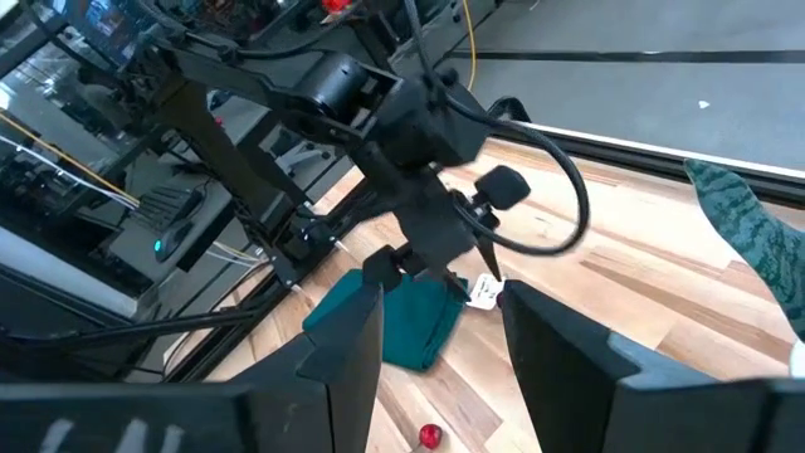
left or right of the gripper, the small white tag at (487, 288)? Right
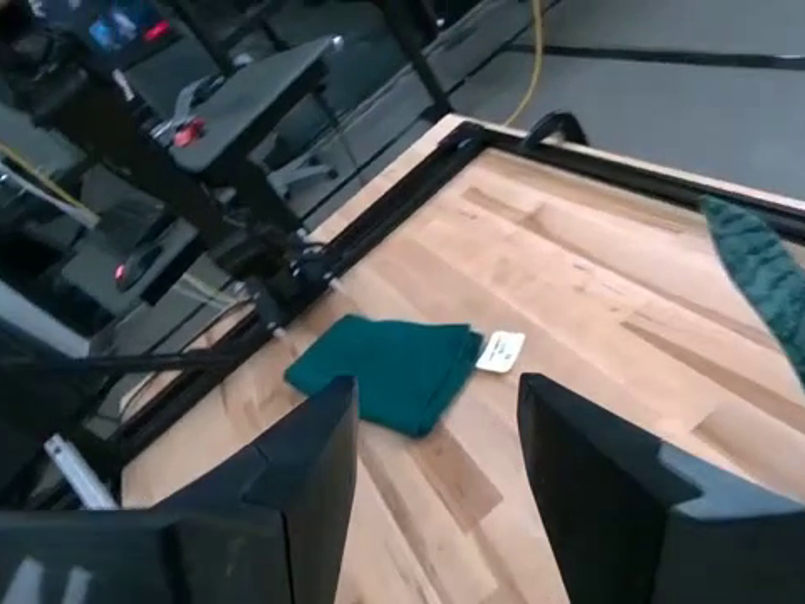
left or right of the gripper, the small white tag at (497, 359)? Right
